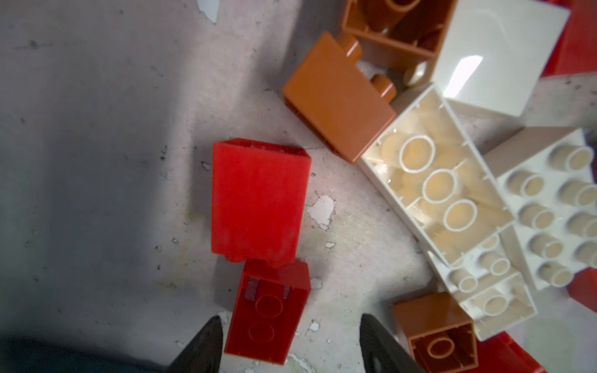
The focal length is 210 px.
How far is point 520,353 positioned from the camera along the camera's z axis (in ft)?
0.370

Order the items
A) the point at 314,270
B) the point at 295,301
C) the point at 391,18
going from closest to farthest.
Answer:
the point at 391,18 → the point at 295,301 → the point at 314,270

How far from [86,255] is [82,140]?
0.194 feet

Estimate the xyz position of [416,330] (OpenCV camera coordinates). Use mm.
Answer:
(64, 60, 106)

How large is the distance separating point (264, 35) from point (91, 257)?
0.452 feet

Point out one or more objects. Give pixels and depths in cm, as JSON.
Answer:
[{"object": "red brick", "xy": [268, 310], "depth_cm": 9.4}]

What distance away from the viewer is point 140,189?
0.103 m

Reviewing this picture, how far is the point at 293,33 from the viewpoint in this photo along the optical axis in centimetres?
8.4

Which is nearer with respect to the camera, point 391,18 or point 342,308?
point 391,18

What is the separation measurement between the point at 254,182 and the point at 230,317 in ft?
0.307

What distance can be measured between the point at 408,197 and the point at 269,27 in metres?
0.086

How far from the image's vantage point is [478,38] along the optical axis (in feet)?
0.228

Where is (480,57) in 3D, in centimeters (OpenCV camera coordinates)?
(6.5, -4.7, 7.2)

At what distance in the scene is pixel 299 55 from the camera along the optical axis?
86 millimetres

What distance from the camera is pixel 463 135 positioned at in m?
0.075

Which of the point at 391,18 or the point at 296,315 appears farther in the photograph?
the point at 296,315

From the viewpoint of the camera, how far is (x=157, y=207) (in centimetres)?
10.6

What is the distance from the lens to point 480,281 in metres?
0.110
